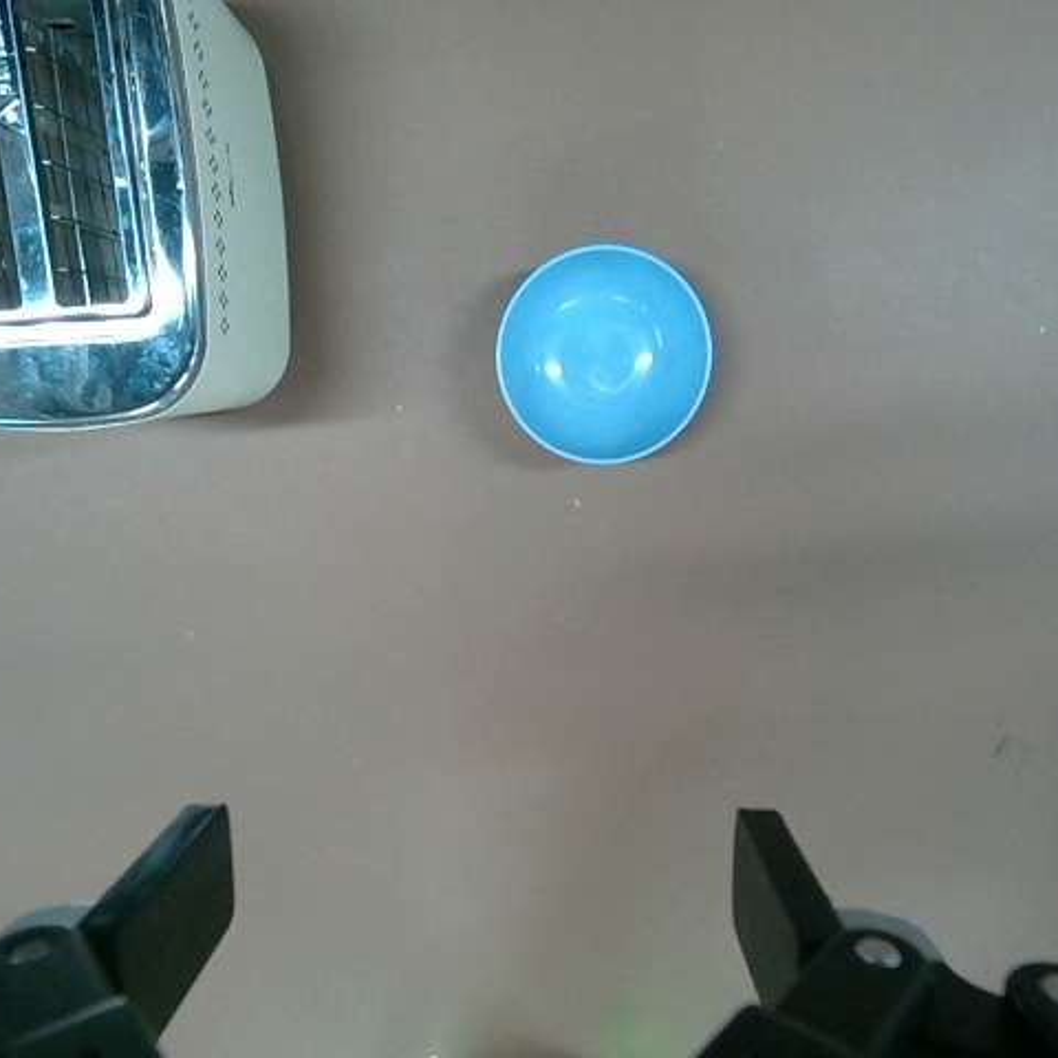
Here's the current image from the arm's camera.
[INFO] width (the blue bowl): 13.7 centimeters
[INFO] estimated depth of the blue bowl: 56.4 centimeters
